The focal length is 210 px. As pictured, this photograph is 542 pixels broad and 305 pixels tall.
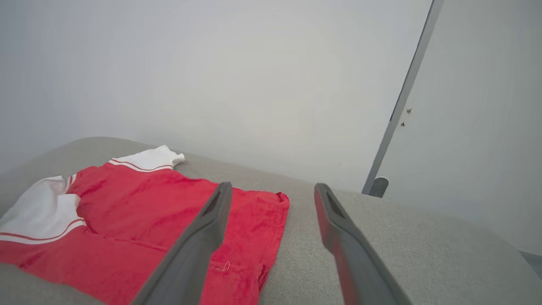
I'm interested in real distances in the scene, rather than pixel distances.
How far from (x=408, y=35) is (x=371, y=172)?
0.351 m

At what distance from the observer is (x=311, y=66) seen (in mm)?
511

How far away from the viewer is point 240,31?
514mm

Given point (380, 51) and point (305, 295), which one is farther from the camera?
point (380, 51)

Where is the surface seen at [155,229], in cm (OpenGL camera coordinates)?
(-17.7, -9.4, -31.5)

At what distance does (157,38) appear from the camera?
0.582 metres

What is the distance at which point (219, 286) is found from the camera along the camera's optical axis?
25.1cm

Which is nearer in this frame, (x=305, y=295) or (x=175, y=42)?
(x=305, y=295)

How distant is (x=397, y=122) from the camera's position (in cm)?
56.9

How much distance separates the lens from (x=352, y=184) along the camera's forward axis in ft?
2.132

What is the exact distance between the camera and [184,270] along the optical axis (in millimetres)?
63

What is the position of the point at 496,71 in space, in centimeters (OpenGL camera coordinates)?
(52.3, 22.6, -45.3)

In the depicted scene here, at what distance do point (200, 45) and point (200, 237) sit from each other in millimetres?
629

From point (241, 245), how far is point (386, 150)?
1.751 ft

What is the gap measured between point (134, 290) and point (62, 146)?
1.823ft

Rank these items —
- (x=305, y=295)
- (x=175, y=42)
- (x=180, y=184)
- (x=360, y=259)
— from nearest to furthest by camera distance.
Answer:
1. (x=360, y=259)
2. (x=305, y=295)
3. (x=180, y=184)
4. (x=175, y=42)

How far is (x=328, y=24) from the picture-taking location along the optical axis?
0.454 metres

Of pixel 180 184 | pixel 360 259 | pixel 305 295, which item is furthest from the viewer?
pixel 180 184

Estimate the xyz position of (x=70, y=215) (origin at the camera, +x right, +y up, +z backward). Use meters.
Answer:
(-0.317, -0.074, -0.316)

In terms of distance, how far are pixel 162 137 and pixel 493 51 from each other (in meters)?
0.977

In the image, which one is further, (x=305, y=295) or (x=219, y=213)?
(x=305, y=295)

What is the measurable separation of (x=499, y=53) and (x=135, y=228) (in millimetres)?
809

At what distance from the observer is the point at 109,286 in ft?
0.810
